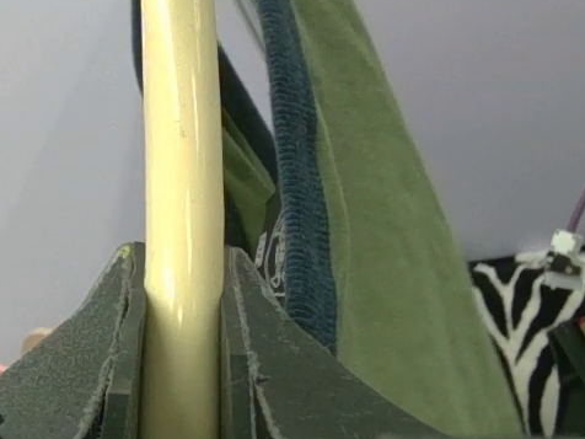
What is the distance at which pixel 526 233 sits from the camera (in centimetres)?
114.8

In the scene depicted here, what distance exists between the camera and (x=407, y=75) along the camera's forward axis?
3.766 ft

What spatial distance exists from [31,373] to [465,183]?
3.675ft

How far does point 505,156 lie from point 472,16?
0.195 m

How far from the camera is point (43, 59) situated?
1001mm

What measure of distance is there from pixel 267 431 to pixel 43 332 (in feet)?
3.135

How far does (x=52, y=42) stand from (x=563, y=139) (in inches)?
26.59

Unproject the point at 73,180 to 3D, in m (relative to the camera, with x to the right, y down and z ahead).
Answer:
(-0.286, -0.051, 1.009)

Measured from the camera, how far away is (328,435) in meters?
0.071

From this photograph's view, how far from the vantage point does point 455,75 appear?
43.75 inches

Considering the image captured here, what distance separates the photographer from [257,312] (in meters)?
0.108

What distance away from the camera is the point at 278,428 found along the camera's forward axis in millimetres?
71

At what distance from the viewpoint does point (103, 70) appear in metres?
1.048

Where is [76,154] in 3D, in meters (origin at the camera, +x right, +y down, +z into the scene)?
(-0.284, -0.085, 1.017)

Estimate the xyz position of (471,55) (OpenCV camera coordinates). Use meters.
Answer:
(0.234, -0.220, 1.092)

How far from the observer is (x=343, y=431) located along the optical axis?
73mm
